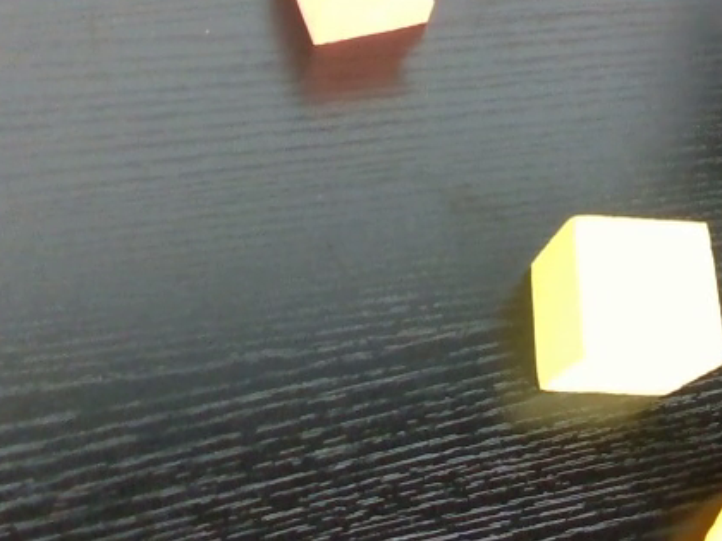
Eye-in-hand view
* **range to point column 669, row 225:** 0.260 m.
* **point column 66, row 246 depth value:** 0.275 m.
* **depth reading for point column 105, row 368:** 0.264 m.
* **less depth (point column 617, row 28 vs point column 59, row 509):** Point column 59, row 509.
